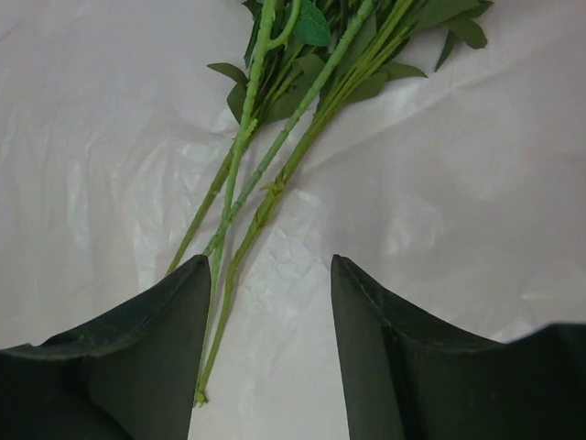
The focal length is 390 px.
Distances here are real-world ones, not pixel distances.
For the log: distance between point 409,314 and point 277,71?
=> 0.178m
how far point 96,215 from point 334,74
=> 0.192m
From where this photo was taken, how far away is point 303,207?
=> 0.239m
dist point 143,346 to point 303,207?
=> 0.172m
